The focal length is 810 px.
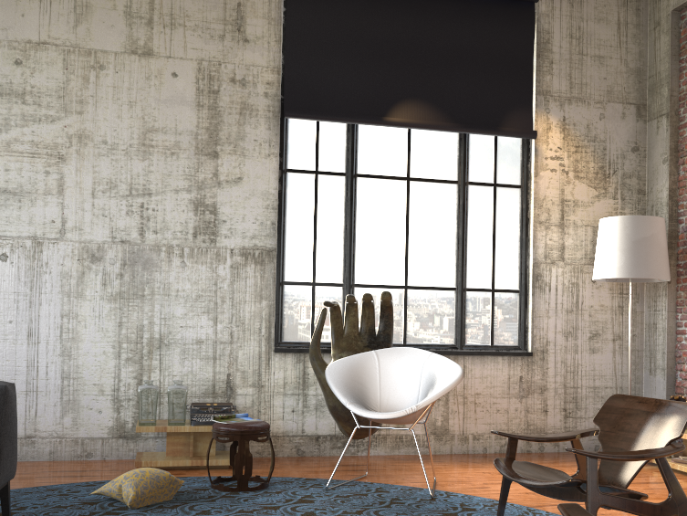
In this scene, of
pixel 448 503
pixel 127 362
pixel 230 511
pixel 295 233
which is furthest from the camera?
pixel 295 233

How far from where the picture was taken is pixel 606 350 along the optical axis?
7.96m

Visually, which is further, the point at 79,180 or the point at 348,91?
the point at 348,91

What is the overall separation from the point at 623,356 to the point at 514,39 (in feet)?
10.9

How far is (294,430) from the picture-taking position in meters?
7.25

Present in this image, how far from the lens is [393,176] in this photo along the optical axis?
773cm

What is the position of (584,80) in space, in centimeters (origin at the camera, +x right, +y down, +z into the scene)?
(241, -177, 813)

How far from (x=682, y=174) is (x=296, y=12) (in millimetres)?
3983

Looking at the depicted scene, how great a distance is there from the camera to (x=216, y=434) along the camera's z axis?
5.74 meters

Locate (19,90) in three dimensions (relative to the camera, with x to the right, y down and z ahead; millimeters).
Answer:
(-2717, -1396, 6991)

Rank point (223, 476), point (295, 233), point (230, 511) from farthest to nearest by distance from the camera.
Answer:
point (295, 233) → point (223, 476) → point (230, 511)

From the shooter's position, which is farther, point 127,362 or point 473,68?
point 473,68

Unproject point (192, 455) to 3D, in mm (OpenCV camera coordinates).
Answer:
(-1244, 1620, 6614)

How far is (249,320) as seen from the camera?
23.8ft

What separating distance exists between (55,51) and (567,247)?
503 cm

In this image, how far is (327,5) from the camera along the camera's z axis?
7581mm

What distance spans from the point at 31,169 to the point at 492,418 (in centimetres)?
470

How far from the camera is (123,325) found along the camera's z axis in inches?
276

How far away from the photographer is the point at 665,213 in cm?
784

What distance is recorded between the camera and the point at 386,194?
771 cm

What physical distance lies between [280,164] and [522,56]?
2627 millimetres

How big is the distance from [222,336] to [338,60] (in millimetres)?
2745

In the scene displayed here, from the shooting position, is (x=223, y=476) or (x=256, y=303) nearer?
(x=223, y=476)
